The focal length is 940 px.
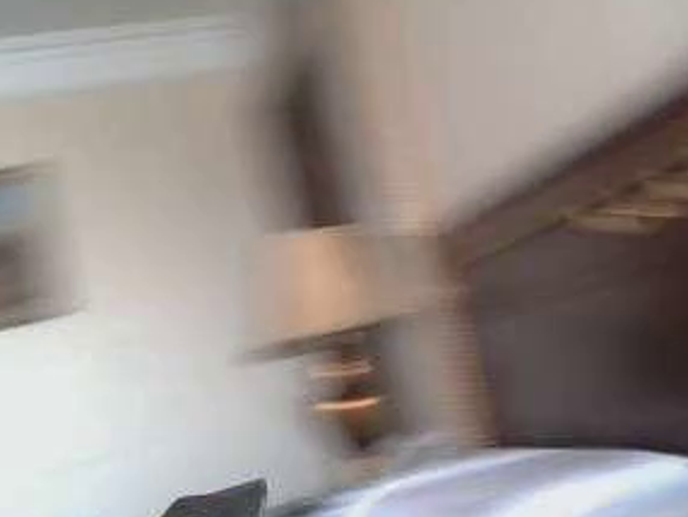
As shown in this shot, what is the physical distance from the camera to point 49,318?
11.901ft

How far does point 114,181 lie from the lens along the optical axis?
3792 millimetres

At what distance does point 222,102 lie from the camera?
393.1cm

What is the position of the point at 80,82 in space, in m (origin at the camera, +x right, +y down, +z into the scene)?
(-1.009, -0.681, 3.802)

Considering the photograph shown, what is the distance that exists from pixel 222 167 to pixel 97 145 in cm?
48.3

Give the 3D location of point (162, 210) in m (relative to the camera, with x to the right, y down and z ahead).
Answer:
(-0.705, -0.189, 3.827)

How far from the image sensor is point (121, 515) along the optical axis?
3.560 m

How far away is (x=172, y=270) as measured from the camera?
3.812 m

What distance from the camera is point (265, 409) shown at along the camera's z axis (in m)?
3.769

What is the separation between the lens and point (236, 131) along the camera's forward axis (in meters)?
3.931

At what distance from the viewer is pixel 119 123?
3.819 metres

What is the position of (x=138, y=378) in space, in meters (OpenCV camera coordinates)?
(-0.772, 0.459, 3.682)

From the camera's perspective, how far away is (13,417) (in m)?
3.531
